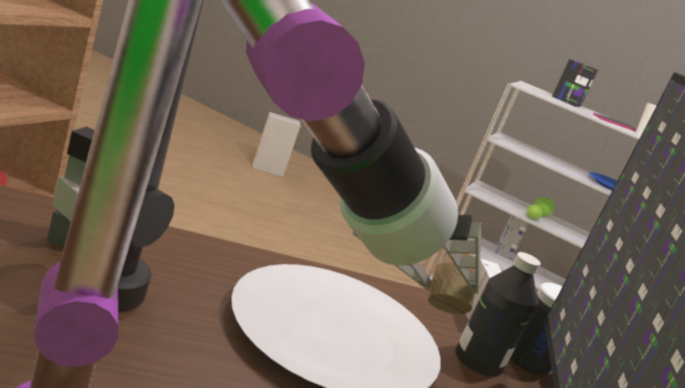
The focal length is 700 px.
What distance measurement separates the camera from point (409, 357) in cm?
84.1

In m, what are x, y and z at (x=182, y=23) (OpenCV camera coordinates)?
(-0.099, -0.106, 0.431)

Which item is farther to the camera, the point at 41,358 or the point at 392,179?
the point at 41,358

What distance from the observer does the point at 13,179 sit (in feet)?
5.167

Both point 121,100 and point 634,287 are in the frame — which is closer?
point 121,100

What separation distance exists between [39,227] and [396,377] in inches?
18.22

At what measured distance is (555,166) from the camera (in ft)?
8.484

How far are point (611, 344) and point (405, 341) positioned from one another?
0.305 m

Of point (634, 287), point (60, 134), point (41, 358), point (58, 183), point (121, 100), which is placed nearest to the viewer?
point (121, 100)

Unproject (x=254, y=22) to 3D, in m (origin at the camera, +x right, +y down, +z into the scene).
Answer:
(-0.049, -0.096, 0.390)

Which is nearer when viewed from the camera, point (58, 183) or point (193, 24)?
point (193, 24)

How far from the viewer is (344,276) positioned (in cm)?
96.1

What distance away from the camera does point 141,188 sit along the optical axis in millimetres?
475

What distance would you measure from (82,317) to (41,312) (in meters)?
0.028

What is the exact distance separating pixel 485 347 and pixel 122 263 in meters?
0.522

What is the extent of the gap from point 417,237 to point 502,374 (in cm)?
48.7

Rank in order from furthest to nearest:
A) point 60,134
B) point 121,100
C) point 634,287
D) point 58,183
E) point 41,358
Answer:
point 60,134
point 58,183
point 634,287
point 41,358
point 121,100

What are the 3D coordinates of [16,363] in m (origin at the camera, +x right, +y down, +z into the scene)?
(-0.292, 0.152, 0.622)

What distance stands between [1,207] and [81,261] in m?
0.445

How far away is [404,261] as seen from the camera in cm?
50.7

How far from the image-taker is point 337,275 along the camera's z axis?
959 mm

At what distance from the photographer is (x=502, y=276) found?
0.867m

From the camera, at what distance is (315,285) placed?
0.925 m
